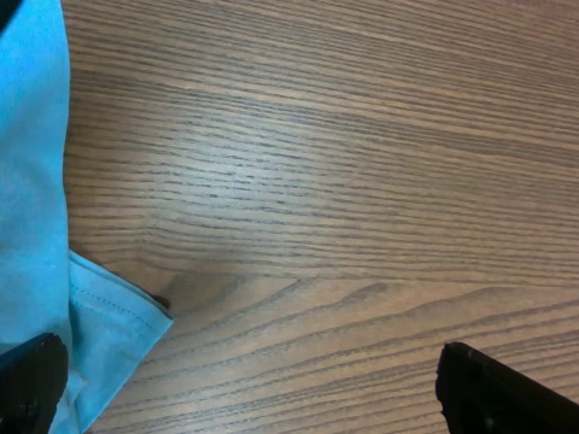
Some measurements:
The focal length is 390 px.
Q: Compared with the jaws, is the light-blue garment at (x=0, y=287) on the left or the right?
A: Left for the light-blue garment at (x=0, y=287).
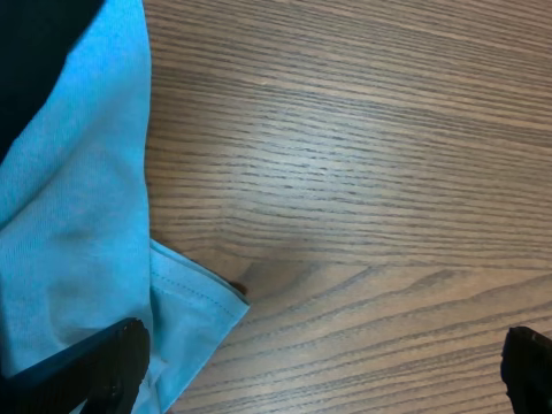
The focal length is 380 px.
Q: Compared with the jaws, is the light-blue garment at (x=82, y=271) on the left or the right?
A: Left for the light-blue garment at (x=82, y=271).
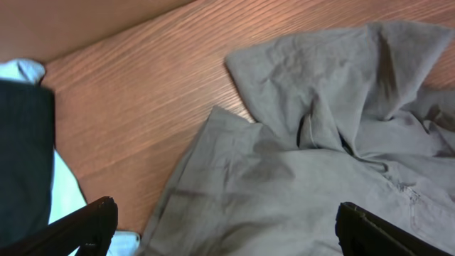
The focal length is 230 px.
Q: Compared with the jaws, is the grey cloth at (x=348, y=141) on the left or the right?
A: Right for the grey cloth at (x=348, y=141).
